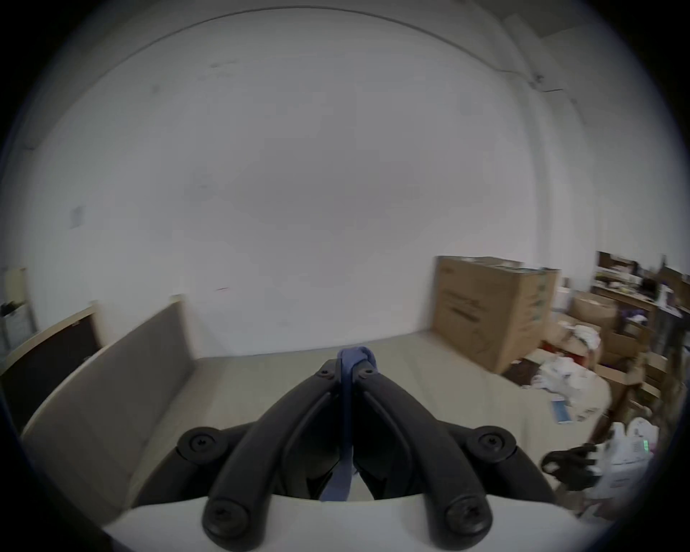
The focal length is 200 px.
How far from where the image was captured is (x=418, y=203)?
1122mm

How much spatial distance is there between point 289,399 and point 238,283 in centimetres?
104.6

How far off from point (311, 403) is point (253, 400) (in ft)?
2.79

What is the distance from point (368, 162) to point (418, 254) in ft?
2.02

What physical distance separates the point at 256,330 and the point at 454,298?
114.2 centimetres

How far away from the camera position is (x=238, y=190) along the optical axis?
88.4 centimetres

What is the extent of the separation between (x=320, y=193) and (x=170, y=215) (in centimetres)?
83.9

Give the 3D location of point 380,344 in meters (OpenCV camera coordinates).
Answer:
(0.205, 0.401, 1.155)

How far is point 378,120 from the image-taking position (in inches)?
37.96

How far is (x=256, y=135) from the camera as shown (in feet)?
2.76

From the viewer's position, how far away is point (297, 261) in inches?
40.44

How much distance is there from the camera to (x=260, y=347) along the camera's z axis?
3.474ft

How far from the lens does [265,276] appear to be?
3.281 ft

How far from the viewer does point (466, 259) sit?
1109mm

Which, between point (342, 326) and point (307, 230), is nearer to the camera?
point (307, 230)

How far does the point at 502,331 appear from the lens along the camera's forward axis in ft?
2.40

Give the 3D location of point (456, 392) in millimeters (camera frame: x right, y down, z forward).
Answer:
(466, 485, 685)

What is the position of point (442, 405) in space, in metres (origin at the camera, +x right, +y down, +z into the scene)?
(0.375, 0.497, 0.630)

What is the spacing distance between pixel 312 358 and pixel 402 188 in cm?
107.3

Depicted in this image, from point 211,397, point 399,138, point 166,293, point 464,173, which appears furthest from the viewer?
point 464,173

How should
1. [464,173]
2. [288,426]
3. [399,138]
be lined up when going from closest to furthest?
[288,426] < [399,138] < [464,173]

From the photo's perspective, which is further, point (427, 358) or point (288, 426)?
point (427, 358)

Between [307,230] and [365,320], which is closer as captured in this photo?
[307,230]
